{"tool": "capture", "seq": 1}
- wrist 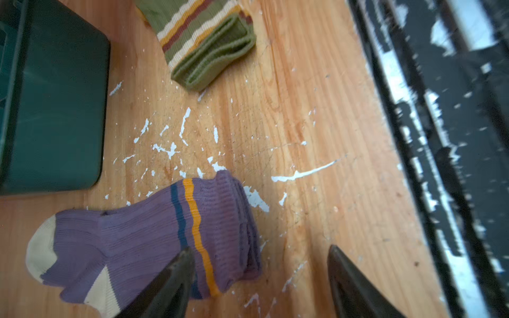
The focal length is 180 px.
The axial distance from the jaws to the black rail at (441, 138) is 43 mm.
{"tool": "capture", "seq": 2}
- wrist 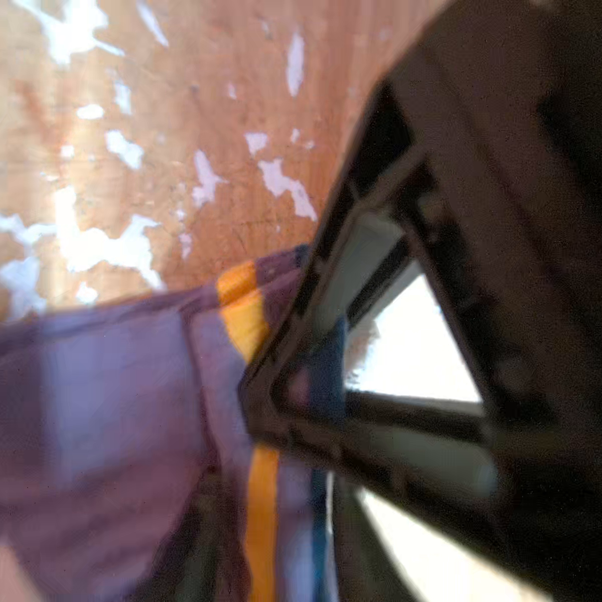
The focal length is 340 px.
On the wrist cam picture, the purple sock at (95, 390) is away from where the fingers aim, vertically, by 20 mm up.
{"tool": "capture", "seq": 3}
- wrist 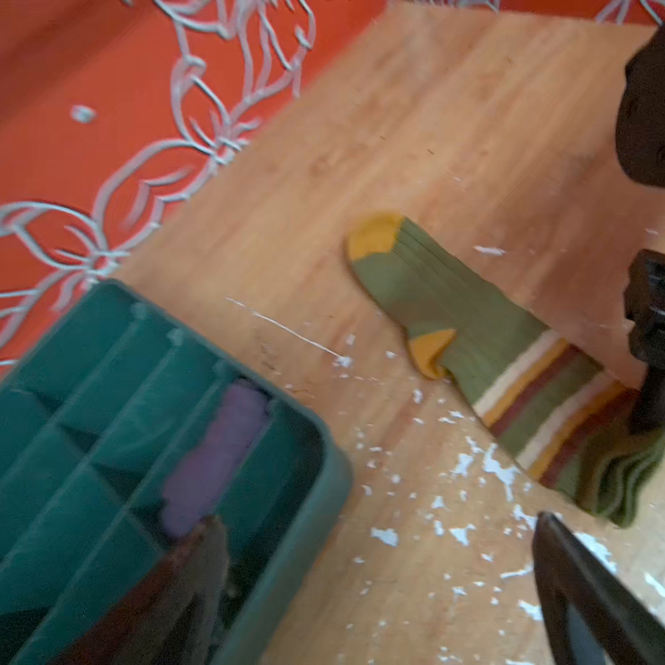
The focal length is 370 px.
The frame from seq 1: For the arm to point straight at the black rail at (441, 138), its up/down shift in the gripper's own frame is 45 mm up.
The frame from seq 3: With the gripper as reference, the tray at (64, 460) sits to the left.
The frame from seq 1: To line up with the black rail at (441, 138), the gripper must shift right.
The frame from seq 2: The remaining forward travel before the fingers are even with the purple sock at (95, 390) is 14 mm.
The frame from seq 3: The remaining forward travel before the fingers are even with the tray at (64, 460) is 178 mm.
